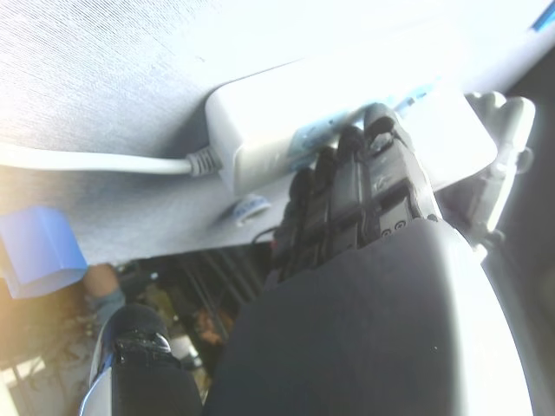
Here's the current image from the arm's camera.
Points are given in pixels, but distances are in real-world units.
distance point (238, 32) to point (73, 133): 7.7 centimeters
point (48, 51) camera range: 8.1 centimeters
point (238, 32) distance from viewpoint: 11.3 centimeters
